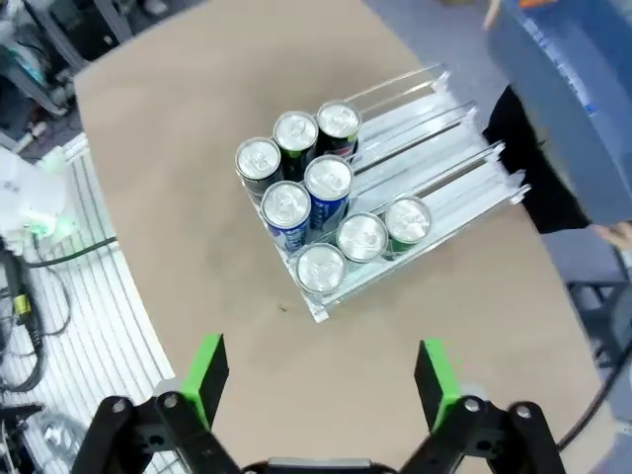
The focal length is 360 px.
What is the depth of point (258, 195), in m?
0.447
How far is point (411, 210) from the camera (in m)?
0.363
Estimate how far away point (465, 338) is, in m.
0.472
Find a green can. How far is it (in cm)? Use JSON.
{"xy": [407, 216], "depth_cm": 36.2}
